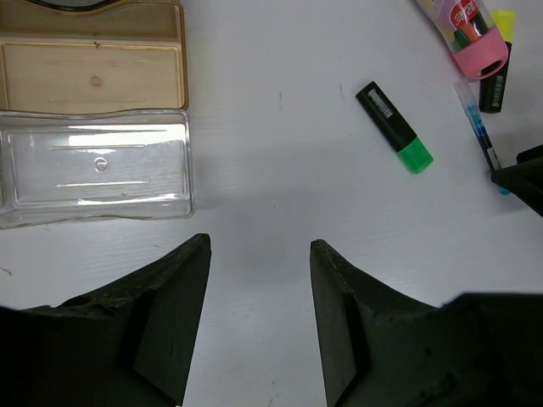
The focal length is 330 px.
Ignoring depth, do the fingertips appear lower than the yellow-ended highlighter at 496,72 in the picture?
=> yes
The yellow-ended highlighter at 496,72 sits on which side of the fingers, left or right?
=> right
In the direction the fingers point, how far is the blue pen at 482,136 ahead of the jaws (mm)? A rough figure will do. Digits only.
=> 214
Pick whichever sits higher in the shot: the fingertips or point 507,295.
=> the fingertips
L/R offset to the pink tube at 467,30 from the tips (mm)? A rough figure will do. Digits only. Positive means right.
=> 196
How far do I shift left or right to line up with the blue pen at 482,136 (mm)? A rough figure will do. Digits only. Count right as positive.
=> 239
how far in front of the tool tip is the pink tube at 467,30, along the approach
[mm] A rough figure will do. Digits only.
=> 257
